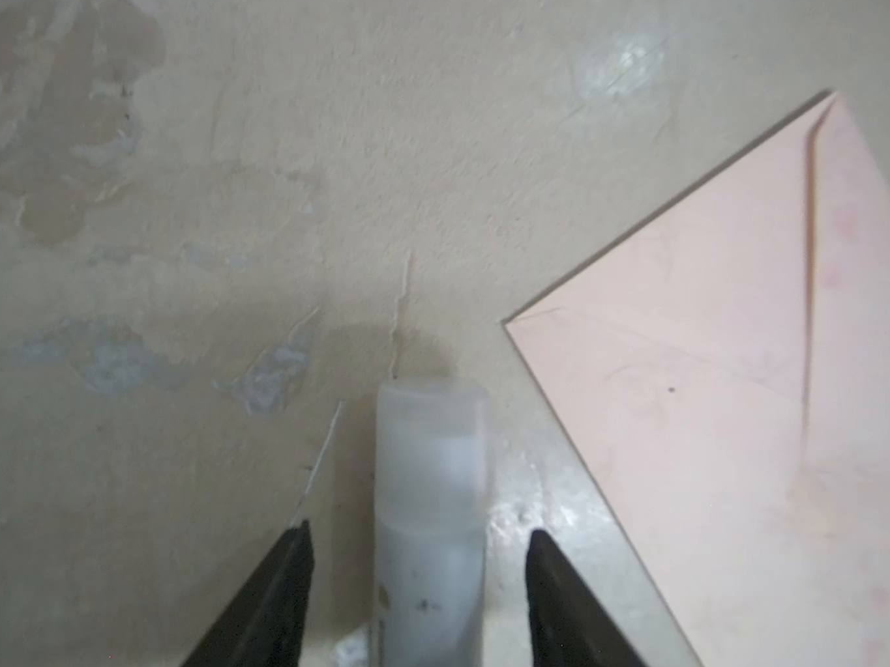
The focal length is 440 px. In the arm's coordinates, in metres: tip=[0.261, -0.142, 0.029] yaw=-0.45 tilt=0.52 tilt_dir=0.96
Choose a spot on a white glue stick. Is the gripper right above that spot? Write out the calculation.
White glue stick: at (442, 549)
Where the gripper would land: (411, 559)
Error right in the image: about 0.006 m
Error up in the image: about 0.004 m
Image right, in the arm's axes = (cos(yaw), sin(yaw)) = (cos(-0.45), sin(-0.45)) = (0.900, -0.435)
Image up, in the arm's axes = (-sin(yaw), cos(yaw)) = (0.435, 0.900)
Move = error right * image right + error up * image up = 0.006 * (0.900, -0.435) + 0.004 * (0.435, 0.900) = (0.007, 0.001) m
New position = tip + move = (0.261, -0.142) + (0.007, 0.001) = (0.268, -0.141) m
Distance to move = sqrt(0.007^2 + 0.001^2) = 0.007 m
Lined up (within 0.02 m)? 0.007 < 0.02, so yes
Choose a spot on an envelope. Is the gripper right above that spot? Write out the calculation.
Envelope: at (750, 361)
Where the gripper would land: (411, 559)
Error right in the image: about 0.094 m
Error up in the image: about 0.038 m
Image right, in the arm's axes = (cos(yaw), sin(yaw)) = (cos(-0.45), sin(-0.45)) = (0.900, -0.435)
Image up, in the arm's axes = (-sin(yaw), cos(yaw)) = (0.435, 0.900)
Move = error right * image right + error up * image up = 0.094 * (0.900, -0.435) + 0.038 * (0.435, 0.900) = (0.101, -0.007) m
New position = tip + move = (0.261, -0.142) + (0.101, -0.007) = (0.362, -0.149) m
Distance to move = sqrt(0.101^2 + (-0.007)^2) = 0.101 m
Lined up (within 0.02 m)? 0.101 >= 0.02, so no
